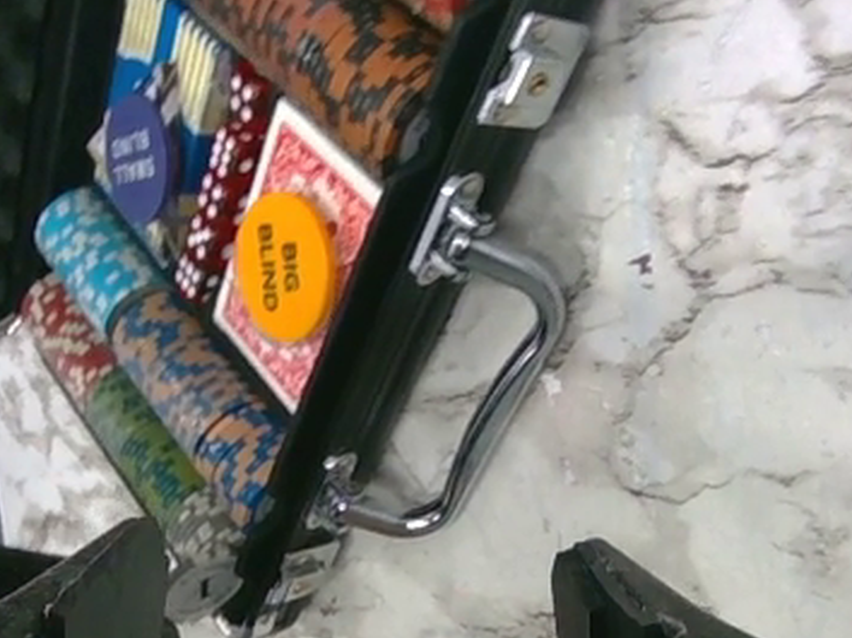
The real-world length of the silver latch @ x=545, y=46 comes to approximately 27 millimetres.
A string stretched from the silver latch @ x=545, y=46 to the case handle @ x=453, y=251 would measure 56 millimetres.
